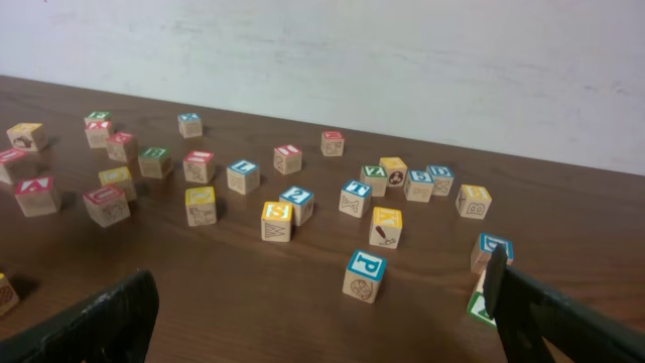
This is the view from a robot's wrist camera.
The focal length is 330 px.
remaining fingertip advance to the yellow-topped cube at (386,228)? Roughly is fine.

approximately 218mm

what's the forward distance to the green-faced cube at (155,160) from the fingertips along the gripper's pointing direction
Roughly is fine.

approximately 315mm

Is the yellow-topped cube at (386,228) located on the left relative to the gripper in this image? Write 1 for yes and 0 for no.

0

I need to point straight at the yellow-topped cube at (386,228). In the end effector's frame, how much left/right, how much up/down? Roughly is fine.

right by 68mm, down by 116mm

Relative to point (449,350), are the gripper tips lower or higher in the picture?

higher

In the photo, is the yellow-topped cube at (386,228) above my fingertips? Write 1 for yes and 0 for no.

1

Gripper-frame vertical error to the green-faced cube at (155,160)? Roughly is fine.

down by 79mm

